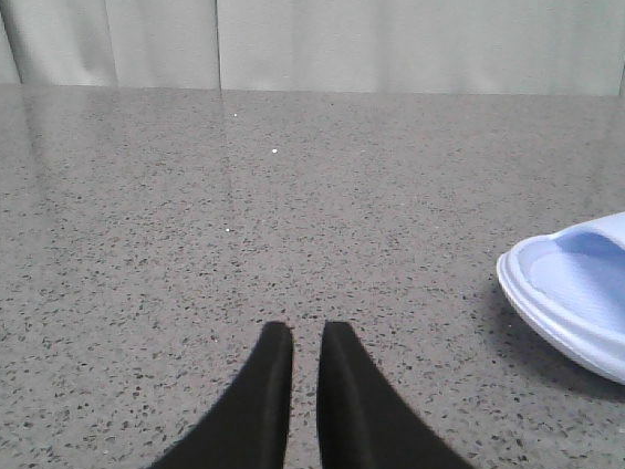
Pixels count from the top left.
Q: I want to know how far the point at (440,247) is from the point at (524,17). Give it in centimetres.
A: about 37.9 cm
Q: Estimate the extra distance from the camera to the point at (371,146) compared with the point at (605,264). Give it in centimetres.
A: about 20.6 cm
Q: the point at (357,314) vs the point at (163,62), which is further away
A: the point at (163,62)
